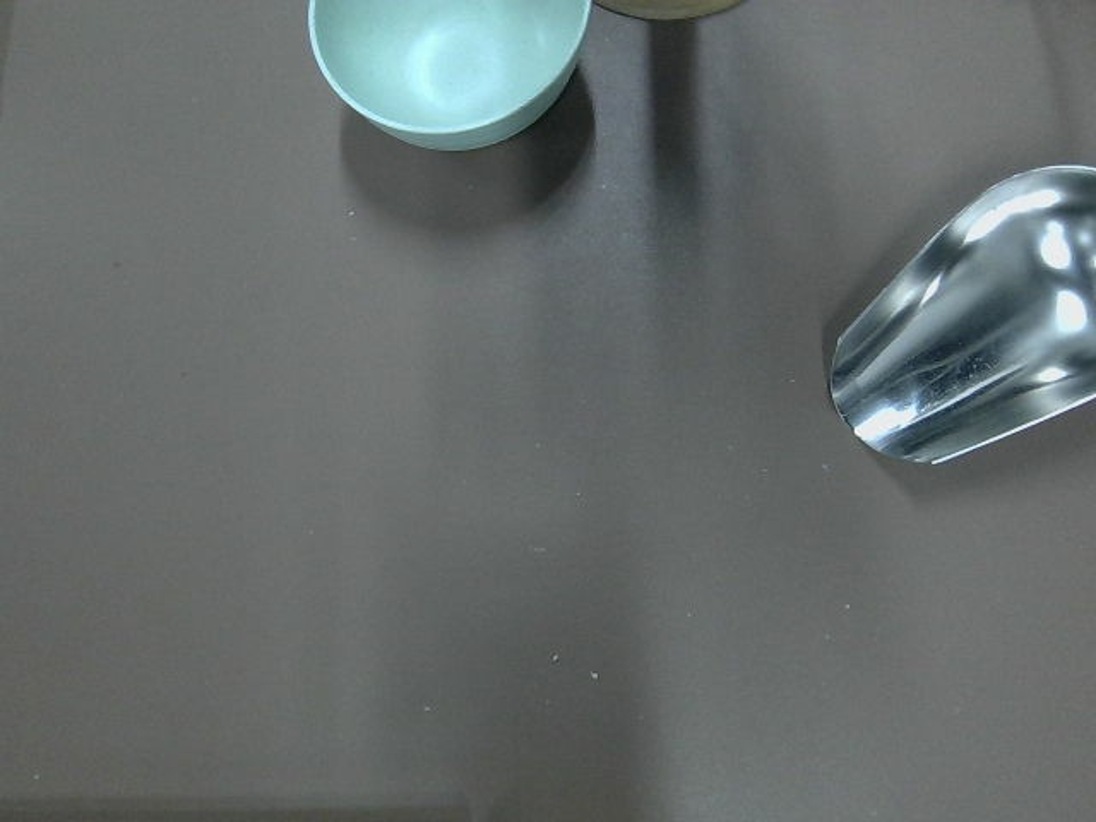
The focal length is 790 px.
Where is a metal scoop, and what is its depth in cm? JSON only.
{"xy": [971, 350], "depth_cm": 34.6}
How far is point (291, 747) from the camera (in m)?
0.37
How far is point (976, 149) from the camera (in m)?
0.38
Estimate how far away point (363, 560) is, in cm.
38.2
